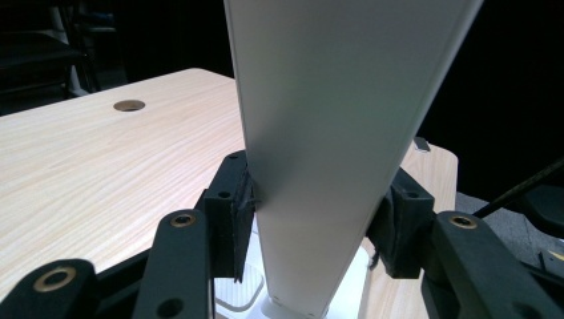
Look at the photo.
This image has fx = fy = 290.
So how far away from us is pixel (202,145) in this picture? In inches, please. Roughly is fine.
Approximately 16 inches.

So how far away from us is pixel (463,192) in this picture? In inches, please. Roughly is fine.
Approximately 46 inches.

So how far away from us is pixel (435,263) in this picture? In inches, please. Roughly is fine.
Approximately 3 inches.

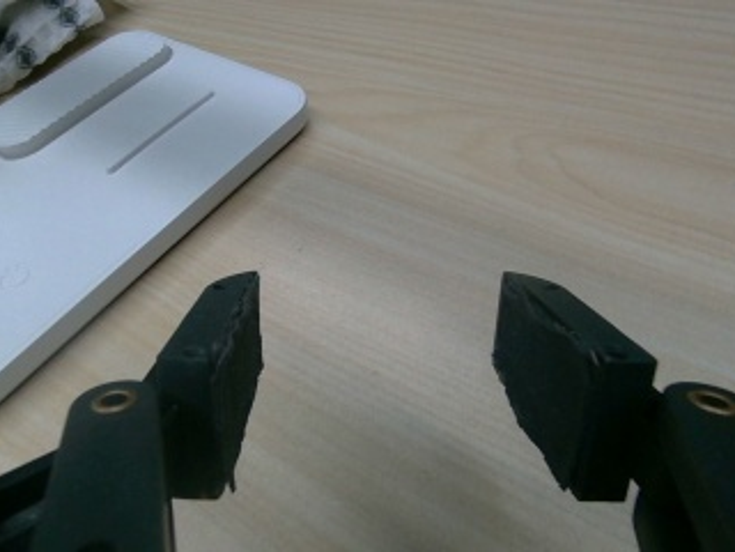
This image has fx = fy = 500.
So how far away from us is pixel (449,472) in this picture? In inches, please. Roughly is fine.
Approximately 5 inches.

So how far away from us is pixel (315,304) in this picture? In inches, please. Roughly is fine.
Approximately 6 inches.

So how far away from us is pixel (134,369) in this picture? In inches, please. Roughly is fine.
Approximately 6 inches.

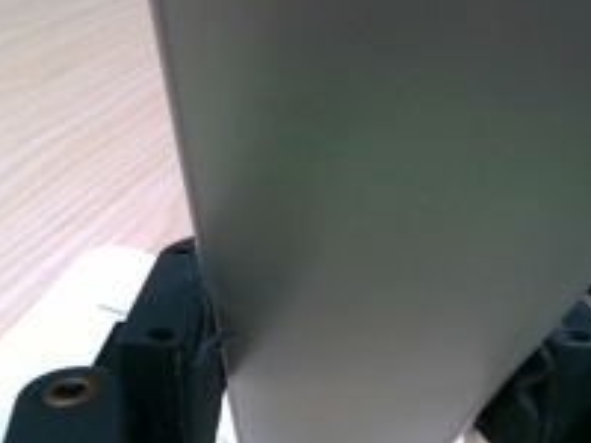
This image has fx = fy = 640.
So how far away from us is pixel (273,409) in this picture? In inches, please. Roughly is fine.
Approximately 5 inches.

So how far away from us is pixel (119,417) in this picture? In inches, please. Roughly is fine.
Approximately 3 inches.

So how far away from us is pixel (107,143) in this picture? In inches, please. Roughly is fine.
Approximately 15 inches.

